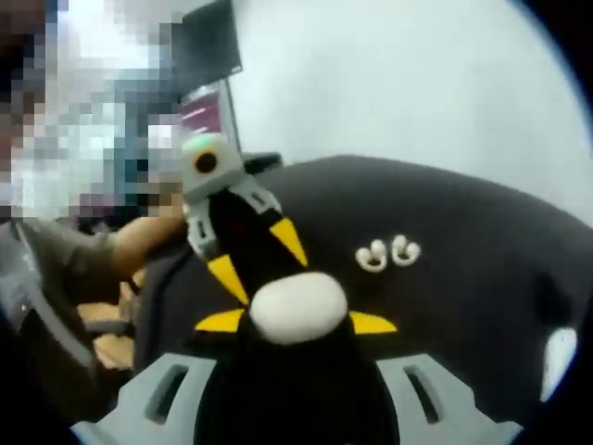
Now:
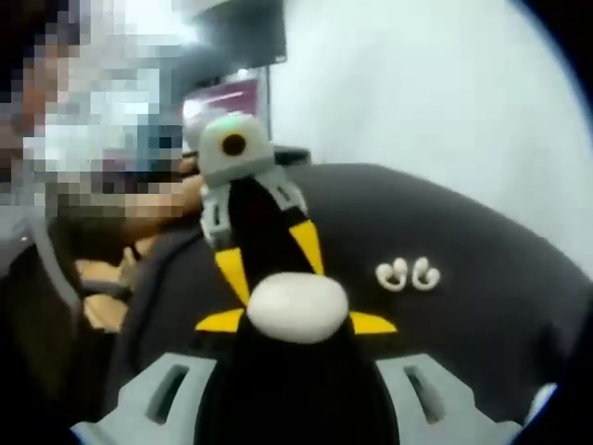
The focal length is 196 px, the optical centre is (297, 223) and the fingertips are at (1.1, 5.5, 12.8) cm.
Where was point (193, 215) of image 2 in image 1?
[179, 234]
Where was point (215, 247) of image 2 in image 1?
[206, 258]
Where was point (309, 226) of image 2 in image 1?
[287, 223]
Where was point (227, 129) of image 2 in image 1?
[198, 149]
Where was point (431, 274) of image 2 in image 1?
[410, 249]
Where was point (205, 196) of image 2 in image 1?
[187, 214]
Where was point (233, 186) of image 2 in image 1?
[211, 201]
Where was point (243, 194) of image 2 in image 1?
[221, 206]
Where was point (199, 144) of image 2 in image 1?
[173, 167]
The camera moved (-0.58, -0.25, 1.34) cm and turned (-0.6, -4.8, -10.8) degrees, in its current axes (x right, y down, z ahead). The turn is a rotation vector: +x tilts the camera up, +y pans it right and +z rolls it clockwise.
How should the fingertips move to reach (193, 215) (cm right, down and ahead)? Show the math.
Match in image 1: (179, 234)
Lens distortion: too large to triangulate
Depth ≈ 28.1 cm
Right of the camera ≈ -16.6 cm
Down from the camera ≈ -1.3 cm
From the fingertips = (right, down, depth) − fingertips = (-16.6, -1.3, 28.1) − (1.1, 5.5, 12.8) = (-17.7, -6.8, 15.3) cm
If I closed now, would that point be between the fingertips? no
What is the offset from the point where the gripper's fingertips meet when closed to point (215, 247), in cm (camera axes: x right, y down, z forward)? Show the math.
Match in image 1: (206, 258)
Lens distortion: small
Without the rotation = (206, 258) rotated by (0.6, 4.8, 10.8) degrees = (221, 239)
Parallax in y = 239 − 247 = -8 px, too small to triangulate
Depth ≈ 15.6 cm
Right of the camera ≈ -7.0 cm
Down from the camera ≈ 2.0 cm
From the fingertips = (right, down, depth) − fingertips = (-7.0, 2.0, 15.6) − (1.1, 5.5, 12.8) = (-8.1, -3.5, 2.8) cm
If I closed now, would that point be between the fingertips? no
